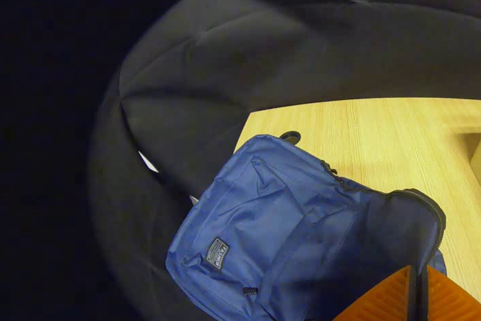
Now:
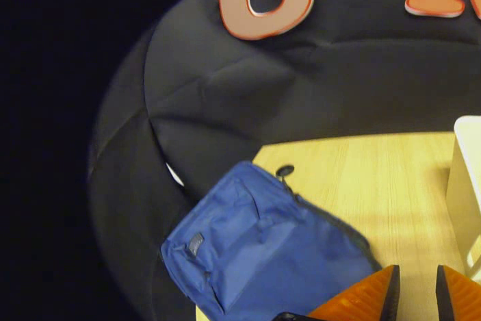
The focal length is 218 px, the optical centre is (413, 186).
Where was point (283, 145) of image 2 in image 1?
[277, 111]
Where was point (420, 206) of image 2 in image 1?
[450, 173]
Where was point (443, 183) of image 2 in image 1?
[466, 148]
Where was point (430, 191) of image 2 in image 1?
[454, 156]
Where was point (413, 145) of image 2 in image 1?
[425, 111]
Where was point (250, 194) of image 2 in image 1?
[279, 178]
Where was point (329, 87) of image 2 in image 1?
[347, 46]
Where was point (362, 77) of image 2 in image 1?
[388, 39]
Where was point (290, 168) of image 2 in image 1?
[295, 136]
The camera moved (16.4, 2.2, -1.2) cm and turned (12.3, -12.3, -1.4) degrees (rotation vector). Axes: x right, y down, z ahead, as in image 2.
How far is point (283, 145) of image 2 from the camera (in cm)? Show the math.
Same point in image 1: (277, 111)
Lens distortion: too large to triangulate
Depth by eye ≈ 62.0 cm
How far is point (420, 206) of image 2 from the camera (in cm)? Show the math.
Same point in image 1: (450, 173)
Lens distortion: small
Corrected for the turn = (450, 173) rotated by (-12.3, 12.3, 1.4) degrees = (501, 223)
Shift in x = 501 − 420 = 81 px
Pixels from centre = 501 − 413 = 88 px
Depth = (focal length × move right − pixels from centre × move ahead) / shift = (218 × 16.4 − 88 × (-1.2)) / 81 = (3575.2 − (-105.6)) / 81 = 3680.8 / 81 = 45.4 cm
